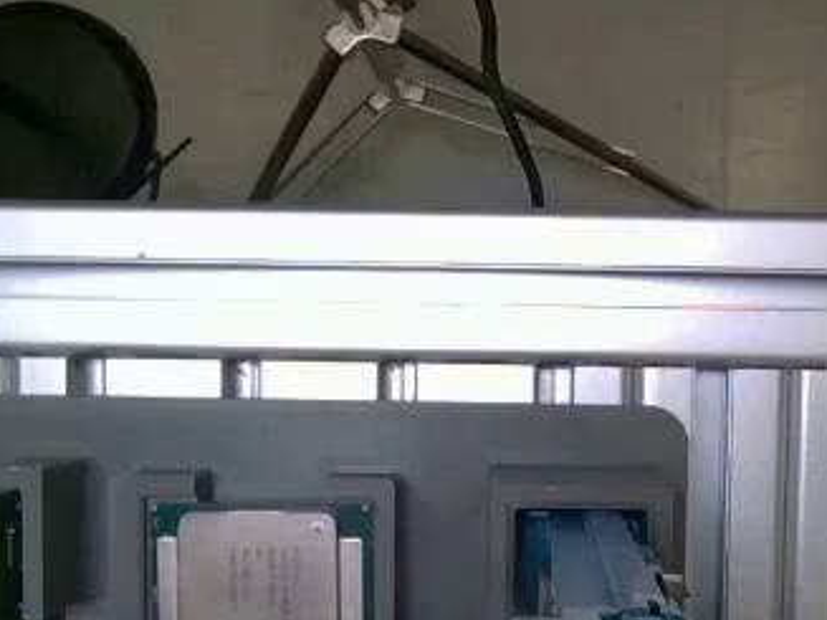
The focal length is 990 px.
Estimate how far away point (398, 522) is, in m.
0.244
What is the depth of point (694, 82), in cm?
107.3
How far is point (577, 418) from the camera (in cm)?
24.5
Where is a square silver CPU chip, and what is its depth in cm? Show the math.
Pixel: (259, 616)
Opposite edges: (178, 598), (337, 598)
Size in the image = 337 - 178 = 159 px
Real size ~ 3.7 cm
Depth = focal length * real size / size in the image = 990 * 3.7 / 159 = 23.0 cm
